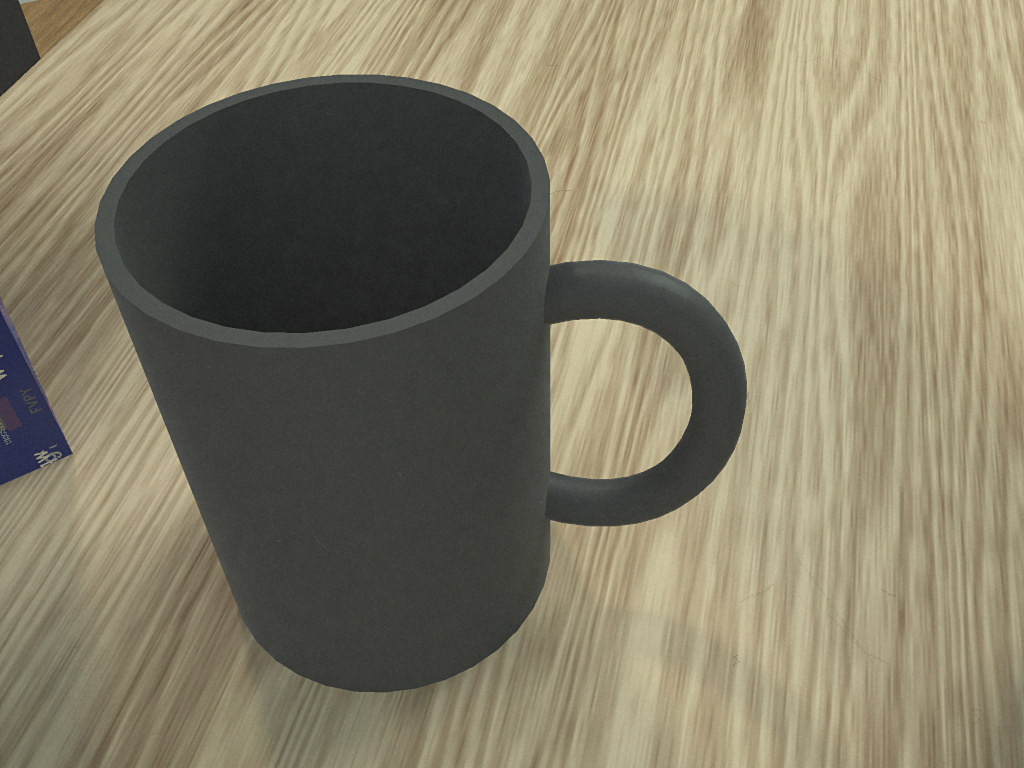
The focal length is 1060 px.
Less than 9 cm from the camera: is that where the mug at (401, 423) is? Return a boolean.
Answer:
false
what is distance of pixel (956, 713) to the camera
(in centimetres)
Answer:
21.3
Need depth of pixel (229, 362) from the camera. (in centimetres)
Answer:
15.1
pixel (799, 52) or pixel (213, 340) nearer to camera
Answer:
pixel (213, 340)
So which is further, pixel (610, 249) or pixel (369, 175)?
Answer:
pixel (610, 249)
How far does pixel (554, 89) lie from the point of view of this shot in centimetres?
Answer:
38.1
